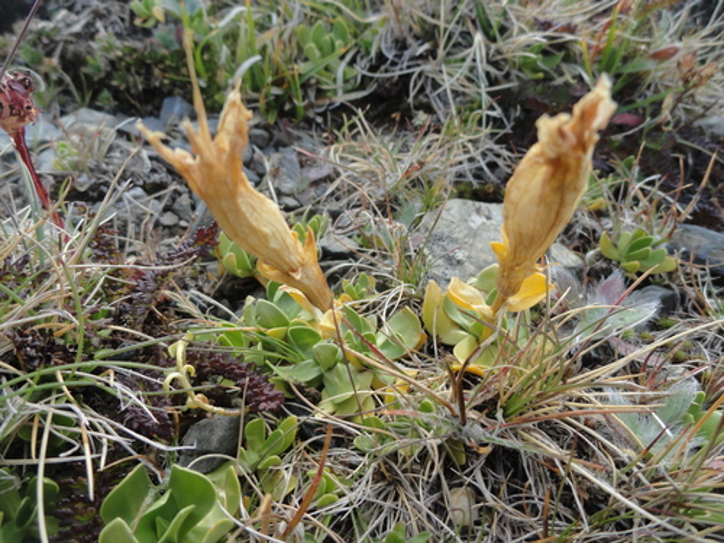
- The gray rock located at (474, 241) is further than the reddish plant stem located at (34, 174) by how much in inches? Leave out the unit.
= 1.6
- Distance of the low-growing plant located at (637, 252) from the lens in inches? Leave out the unit.
= 7.7
- Out of the tall dried seed head located at (548, 186) and the point at (0, 45), which is closer in?
= tall dried seed head located at (548, 186)
- From the camera's viewpoint, is the point at (335, 61) closer in than the green succulent leaf located at (128, 497)? Write 1 for yes and 0 for no.
= 0
- The low-growing plant located at (637, 252) to the green succulent leaf located at (128, 497), how far in inches? Leave out the unit.
= 5.4
- Give me the depth of the point at (414, 55). I need it in inches. Leave out the unit.
= 10.4
